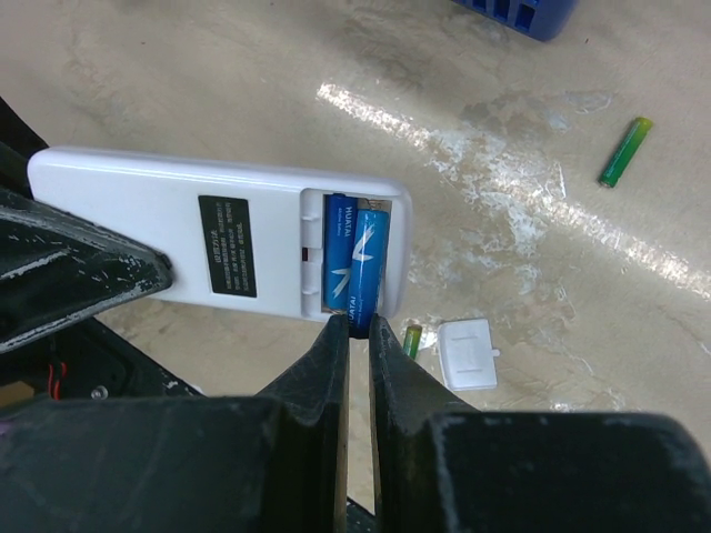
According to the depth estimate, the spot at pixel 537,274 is 0.288 metres from the camera.
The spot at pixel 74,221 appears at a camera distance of 0.148 metres.
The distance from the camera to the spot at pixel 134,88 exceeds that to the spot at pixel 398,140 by 0.054 metres.
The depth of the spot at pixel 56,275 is 0.155 metres.
